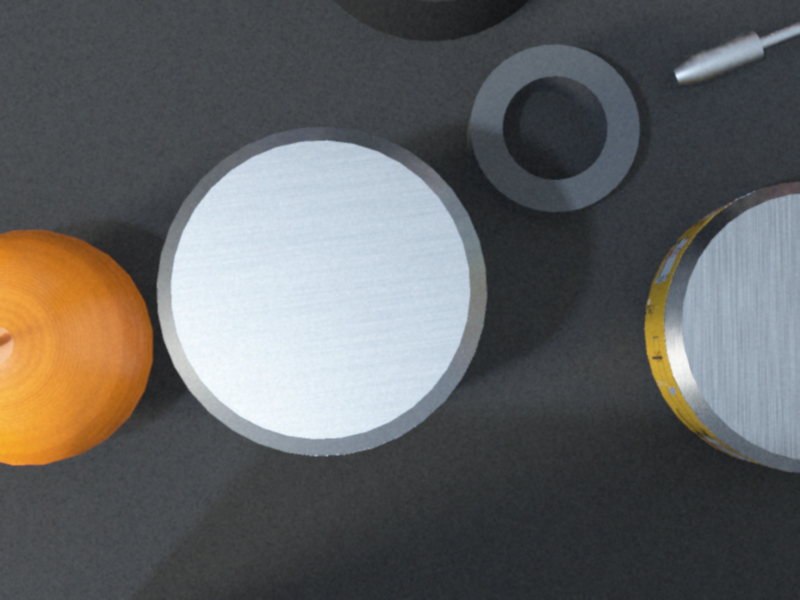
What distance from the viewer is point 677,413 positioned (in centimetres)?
34.8

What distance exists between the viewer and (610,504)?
1.165ft

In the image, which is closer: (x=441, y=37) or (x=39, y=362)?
(x=39, y=362)

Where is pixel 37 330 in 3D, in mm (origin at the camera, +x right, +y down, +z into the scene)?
(-96, 8, 297)

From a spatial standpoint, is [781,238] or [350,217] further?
[781,238]

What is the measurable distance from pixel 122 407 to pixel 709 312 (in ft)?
0.556

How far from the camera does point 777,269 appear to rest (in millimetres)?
324

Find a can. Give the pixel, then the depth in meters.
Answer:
[321, 291], 0.249 meters

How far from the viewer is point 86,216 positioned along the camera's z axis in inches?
14.18

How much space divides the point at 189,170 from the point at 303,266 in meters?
0.126

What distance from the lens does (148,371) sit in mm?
329

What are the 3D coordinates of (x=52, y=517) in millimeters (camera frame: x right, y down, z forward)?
(-109, 68, 355)

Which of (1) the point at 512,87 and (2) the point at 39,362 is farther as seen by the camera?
(1) the point at 512,87

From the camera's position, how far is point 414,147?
36.2cm

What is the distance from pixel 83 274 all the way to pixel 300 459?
93 mm

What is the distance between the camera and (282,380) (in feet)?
0.812

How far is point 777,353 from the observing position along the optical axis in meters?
0.323

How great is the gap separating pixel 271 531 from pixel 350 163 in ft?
0.490
